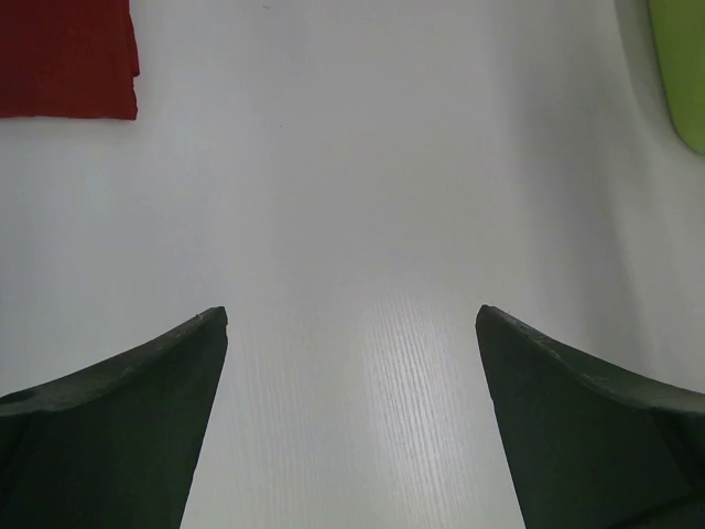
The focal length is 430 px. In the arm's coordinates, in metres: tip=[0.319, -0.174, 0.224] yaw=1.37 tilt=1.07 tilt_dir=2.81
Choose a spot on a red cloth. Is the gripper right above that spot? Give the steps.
Red cloth: pixel (69, 63)
Where the gripper would land: (294, 334)
Gap right in the picture ≈ -0.177 m
Gap up in the picture ≈ 0.202 m
Picture right, in the arm's axes = (cos(yaw), sin(yaw)) = (cos(1.37), sin(1.37)) = (0.199, 0.980)
Picture up, in the arm's axes = (-sin(yaw), cos(yaw)) = (-0.980, 0.199)
Move = gap right * picture right + gap up * picture up = -0.177 * (0.199, 0.980) + 0.202 * (-0.980, 0.199) = (-0.233, -0.133) m
Target = tip + move = (0.319, -0.174) + (-0.233, -0.133) = (0.086, -0.307) m
Length of the move = sqrt((-0.233)^2 + (-0.133)^2) = 0.268 m
Lined up (within 0.02 m)? 0.268 >= 0.02, so no
